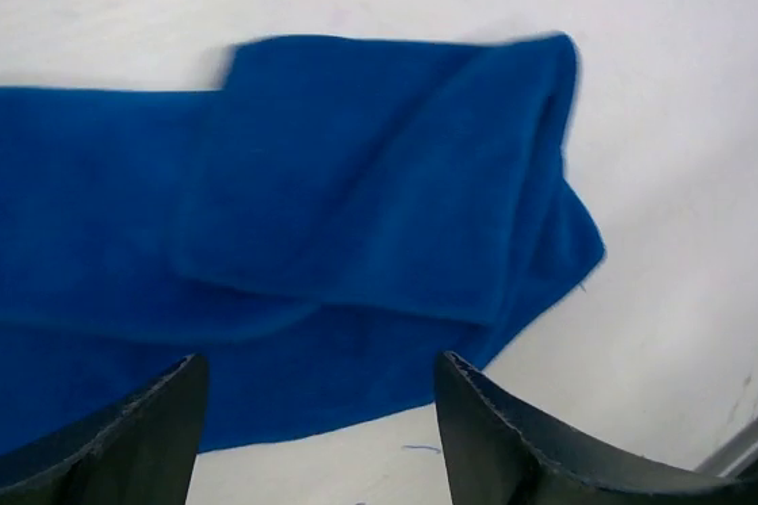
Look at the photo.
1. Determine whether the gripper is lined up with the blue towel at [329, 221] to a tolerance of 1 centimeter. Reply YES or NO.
NO.
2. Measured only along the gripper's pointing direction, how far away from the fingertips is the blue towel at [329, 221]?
0.091 meters.
